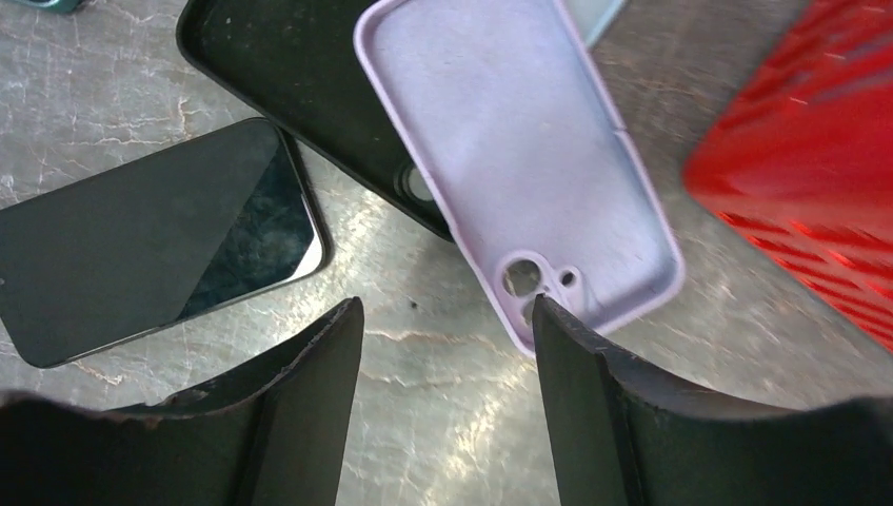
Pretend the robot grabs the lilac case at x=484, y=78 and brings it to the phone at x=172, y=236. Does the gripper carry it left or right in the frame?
left
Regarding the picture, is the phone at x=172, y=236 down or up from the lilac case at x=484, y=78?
down
